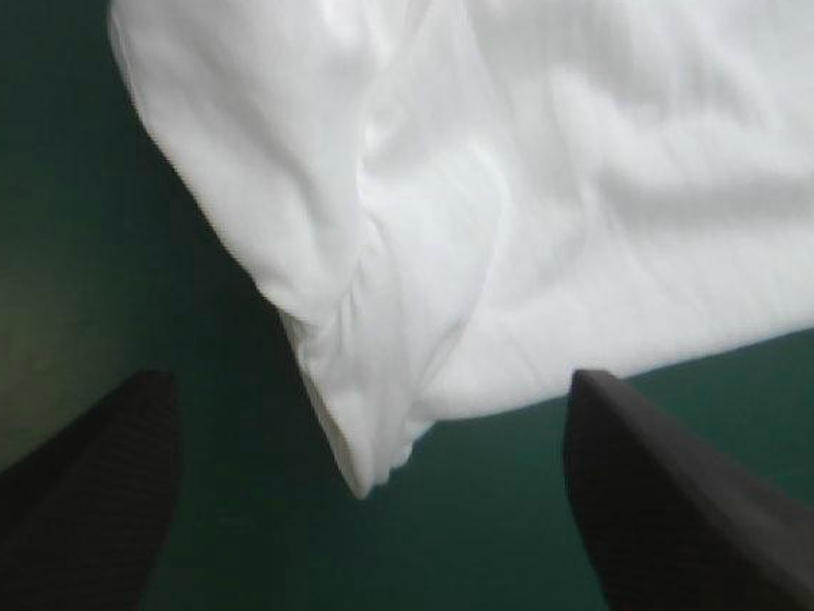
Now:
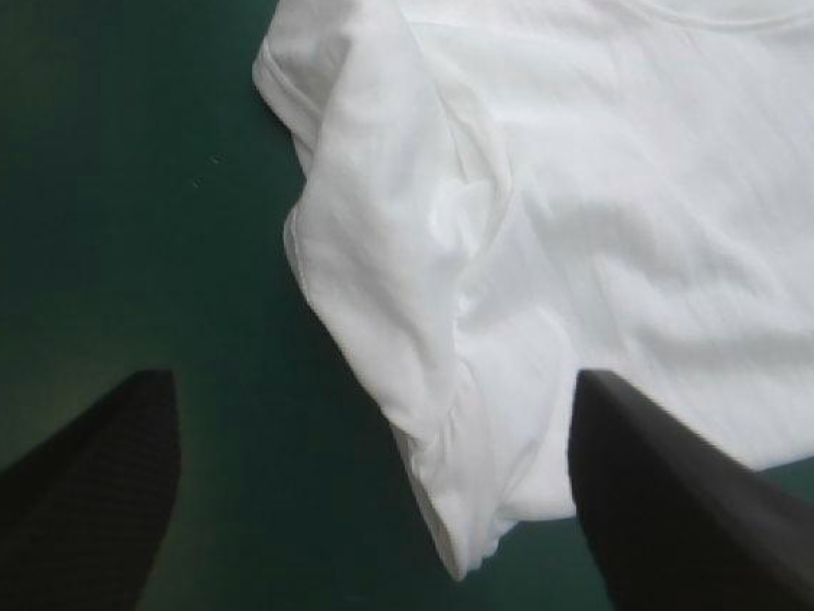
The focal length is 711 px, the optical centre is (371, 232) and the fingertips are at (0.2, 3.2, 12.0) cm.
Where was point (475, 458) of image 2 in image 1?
[383, 345]
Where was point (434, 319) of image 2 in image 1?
[328, 153]
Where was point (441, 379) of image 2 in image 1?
[338, 241]
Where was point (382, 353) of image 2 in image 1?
[256, 205]
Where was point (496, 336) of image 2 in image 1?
[415, 182]
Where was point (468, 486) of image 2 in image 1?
[374, 382]
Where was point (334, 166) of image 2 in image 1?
out of view
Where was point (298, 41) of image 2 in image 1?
out of view
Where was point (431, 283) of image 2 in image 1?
[324, 98]
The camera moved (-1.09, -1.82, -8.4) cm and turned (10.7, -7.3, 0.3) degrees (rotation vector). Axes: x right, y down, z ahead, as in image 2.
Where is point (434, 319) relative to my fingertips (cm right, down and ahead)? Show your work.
Same point in image 1: (328, 153)
Lens distortion: small
Without the rotation = (328, 153) rotated by (-10.7, 7.3, -0.3) degrees = (419, 286)
Shift in y = 286 - 319 = -33 px
Pixels from centre = 286 - 232 = 54 px
Depth = (focal length * move down - pixels from centre * move ahead) / shift = (711 * (-1.82) - 54 * (-8.4)) / (-33) = (-1294.02 - (-453.6)) / (-33) = -840.42 / (-33) = 25.5 cm
Right of the camera = (x - centre x) * depth / focal length = (434 - 371) * 25.5 / 711 = 2.3 cm
Down from the camera = (y - centre y) * depth / focal length = (319 - 232) * 25.5 / 711 = 3.1 cm
Offset = (right, down, depth) - fingertips = (2.3, 3.1, 25.5) - (0.2, 3.2, 12.0) = (2.1, -0.1, 13.5) cm
Is that point where the fingertips would close? no
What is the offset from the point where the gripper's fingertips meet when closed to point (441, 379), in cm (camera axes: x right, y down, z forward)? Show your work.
Same point in image 1: (338, 241)
Lens distortion: small
Without the rotation = (338, 241) rotated by (-10.7, 7.3, -0.3) degrees = (430, 376)
Shift in x = 430 - 441 = -11 px
Pixels from centre = 430 - 371 = 59 px
Depth = (focal length * move right - pixels from centre * move ahead) / shift = (711 * (-1.09) - 59 * (-8.4)) / (-11) = (-774.99 - (-495.6)) / (-11) = -279.39 / (-11) = 25.4 cm
Right of the camera = (x - centre x) * depth / focal length = (441 - 371) * 25.4 / 711 = 2.5 cm
Down from the camera = (y - centre y) * depth / focal length = (379 - 232) * 25.4 / 711 = 5.3 cm
Offset = (right, down, depth) - fingertips = (2.5, 5.3, 25.4) - (0.2, 3.2, 12.0) = (2.3, 2.1, 13.4) cm
Is that point where the fingertips would close? no
